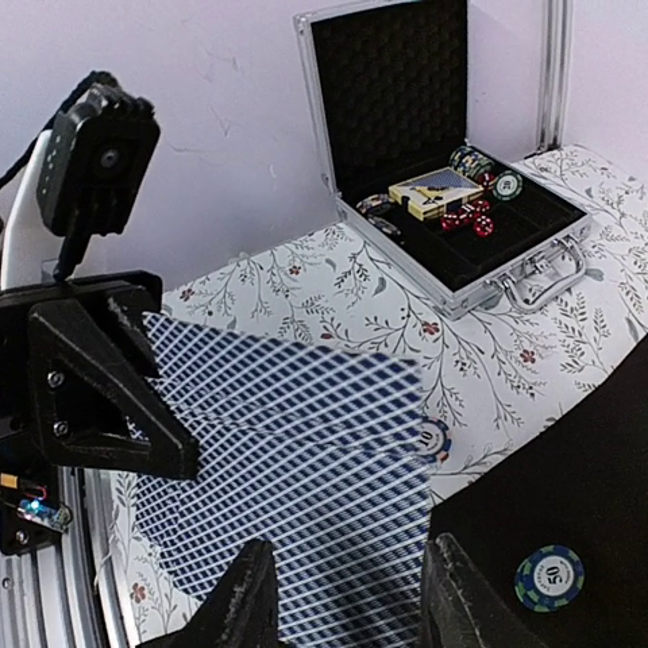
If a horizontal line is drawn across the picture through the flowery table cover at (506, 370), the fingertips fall below it.
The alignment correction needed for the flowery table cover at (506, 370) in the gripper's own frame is 0.14 meters to the right and 0.10 meters down.
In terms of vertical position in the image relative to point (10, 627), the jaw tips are further up.
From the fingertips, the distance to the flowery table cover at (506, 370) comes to 0.30 meters.
